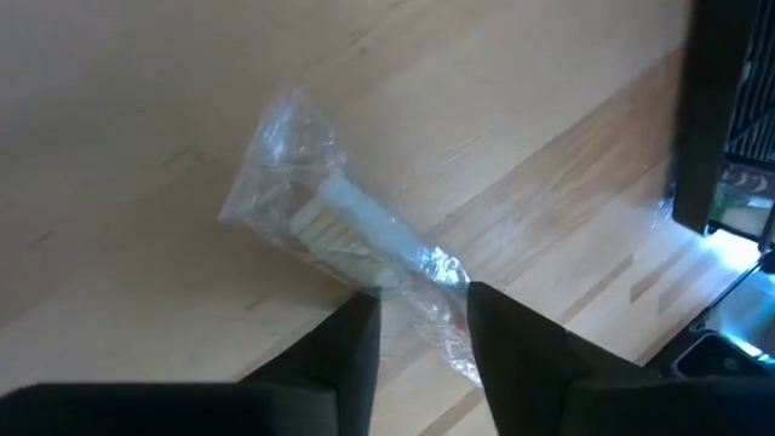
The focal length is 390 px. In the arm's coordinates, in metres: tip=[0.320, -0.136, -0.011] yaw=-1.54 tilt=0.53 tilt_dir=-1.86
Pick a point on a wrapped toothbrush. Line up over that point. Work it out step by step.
Wrapped toothbrush: at (365, 244)
Going straight down, the gripper lands at: (421, 285)
Gap right in the image ≈ -0.017 m
Gap up in the image ≈ 0.019 m
Image right, in the arm's axes = (cos(yaw), sin(yaw)) = (cos(-1.54), sin(-1.54)) = (0.031, -1.000)
Image up, in the arm's axes = (-sin(yaw), cos(yaw)) = (1.000, 0.031)
Move = gap right * image right + gap up * image up = -0.017 * (0.031, -1.000) + 0.019 * (1.000, 0.031) = (0.018, 0.018) m
Target = tip + move = (0.320, -0.136) + (0.018, 0.018) = (0.338, -0.118) m
Distance to move = sqrt(0.018^2 + 0.018^2) = 0.025 m
Lined up already (within 0.02 m)? 0.025 >= 0.02, so no
